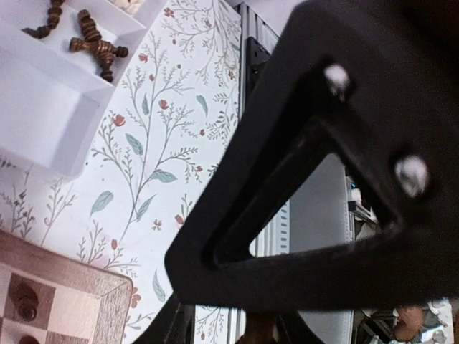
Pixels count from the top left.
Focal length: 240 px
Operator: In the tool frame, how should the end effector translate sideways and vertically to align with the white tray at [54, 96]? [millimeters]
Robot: left 138mm, then up 72mm
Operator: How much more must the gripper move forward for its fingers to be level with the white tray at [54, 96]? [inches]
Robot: ~4.0in
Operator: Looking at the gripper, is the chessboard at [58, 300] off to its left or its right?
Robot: left
